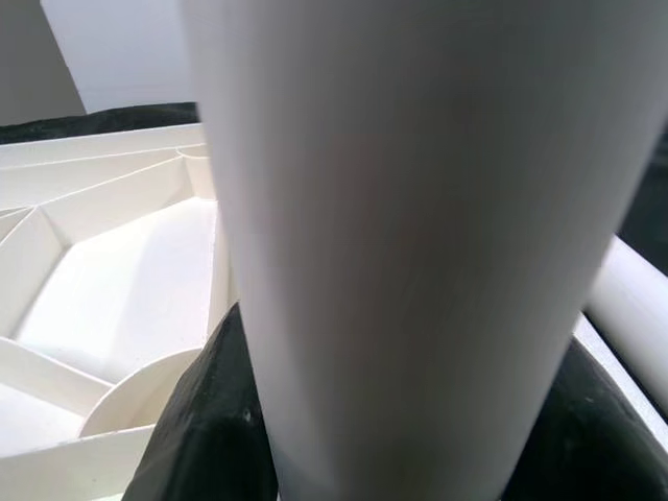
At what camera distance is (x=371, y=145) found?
4.1 centimetres

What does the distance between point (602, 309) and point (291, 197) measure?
0.207 metres

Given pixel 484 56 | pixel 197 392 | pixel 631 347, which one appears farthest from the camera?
pixel 631 347

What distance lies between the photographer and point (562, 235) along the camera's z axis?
4.7cm

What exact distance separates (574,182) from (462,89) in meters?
0.017

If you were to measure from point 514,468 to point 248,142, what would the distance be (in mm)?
61

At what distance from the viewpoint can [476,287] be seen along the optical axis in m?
0.048

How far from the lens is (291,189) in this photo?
45mm

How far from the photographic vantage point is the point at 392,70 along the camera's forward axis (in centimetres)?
3.8

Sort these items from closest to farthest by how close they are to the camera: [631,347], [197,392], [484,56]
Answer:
[484,56], [197,392], [631,347]

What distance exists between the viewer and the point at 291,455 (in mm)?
60

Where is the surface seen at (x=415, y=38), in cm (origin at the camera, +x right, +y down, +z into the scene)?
(0.7, -1.8, 3.7)

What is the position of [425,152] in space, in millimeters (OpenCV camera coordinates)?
(9, -9, 40)

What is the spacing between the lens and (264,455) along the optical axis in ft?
0.199

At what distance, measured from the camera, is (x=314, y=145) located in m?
0.042

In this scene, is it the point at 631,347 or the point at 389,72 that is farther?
the point at 631,347

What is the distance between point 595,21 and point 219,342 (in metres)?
0.063

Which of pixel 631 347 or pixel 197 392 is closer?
pixel 197 392

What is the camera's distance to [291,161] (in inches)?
1.71

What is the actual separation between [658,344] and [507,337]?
0.172m

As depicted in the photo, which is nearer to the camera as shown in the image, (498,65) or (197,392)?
(498,65)

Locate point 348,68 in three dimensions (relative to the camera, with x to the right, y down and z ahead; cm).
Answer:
(0.1, -1.6, 3.8)

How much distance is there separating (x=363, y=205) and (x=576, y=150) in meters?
0.022
